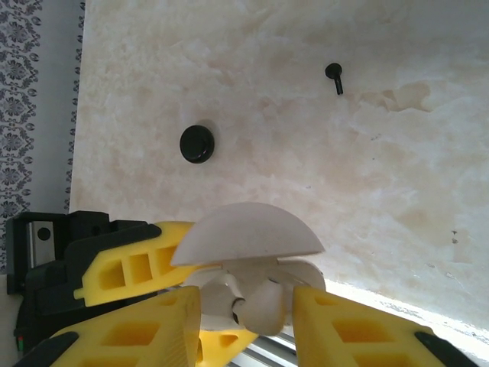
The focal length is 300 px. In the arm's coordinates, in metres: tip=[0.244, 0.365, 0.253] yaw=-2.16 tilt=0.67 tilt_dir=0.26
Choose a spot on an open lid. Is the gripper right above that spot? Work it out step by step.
Open lid: at (244, 233)
Going straight down, the gripper lands at: (246, 300)
Error right in the picture: about -0.003 m
Error up in the picture: about 0.020 m
Picture right, in the arm's axes = (cos(yaw), sin(yaw)) = (cos(-2.16), sin(-2.16)) = (-0.556, -0.831)
Picture up, in the arm's axes = (-sin(yaw), cos(yaw)) = (0.831, -0.556)
Move = error right * picture right + error up * picture up = -0.003 * (-0.556, -0.831) + 0.020 * (0.831, -0.556) = (0.018, -0.009) m
New position = tip + move = (0.244, 0.365) + (0.018, -0.009) = (0.262, 0.356) m
Distance to move = sqrt(0.018^2 + (-0.009)^2) = 0.02012 m
Lined up (within 0.02 m)? 0.02012 >= 0.02, so no
